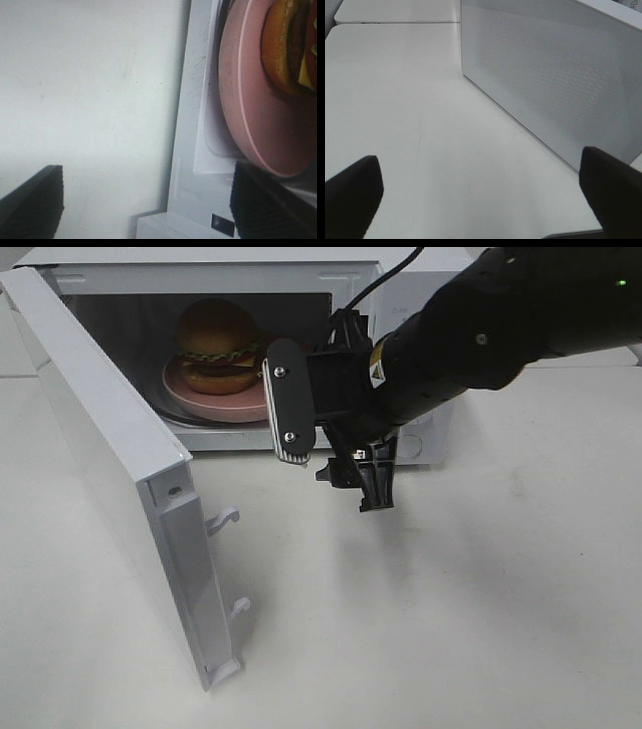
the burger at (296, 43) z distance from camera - 280 mm
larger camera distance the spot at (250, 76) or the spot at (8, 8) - The spot at (250, 76)
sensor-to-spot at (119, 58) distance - 266 mm
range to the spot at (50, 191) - 103 mm
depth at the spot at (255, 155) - 261 mm
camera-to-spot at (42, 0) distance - 219 mm
